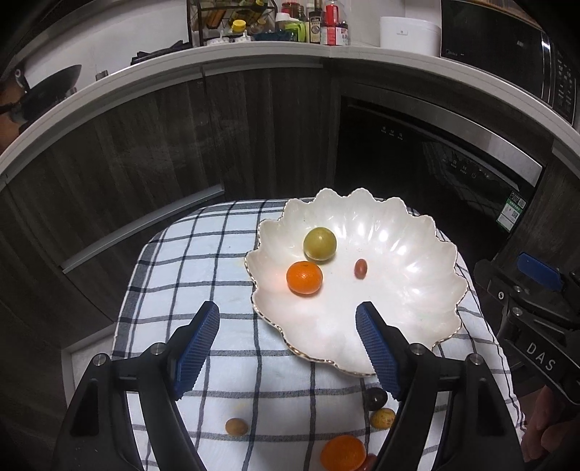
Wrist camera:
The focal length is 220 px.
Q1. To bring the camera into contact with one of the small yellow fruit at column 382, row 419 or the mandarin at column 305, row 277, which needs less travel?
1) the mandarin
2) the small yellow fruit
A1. 2)

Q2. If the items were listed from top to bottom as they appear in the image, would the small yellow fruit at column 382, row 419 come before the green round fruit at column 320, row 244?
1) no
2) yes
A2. 1)

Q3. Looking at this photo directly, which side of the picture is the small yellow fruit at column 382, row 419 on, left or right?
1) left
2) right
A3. 2)

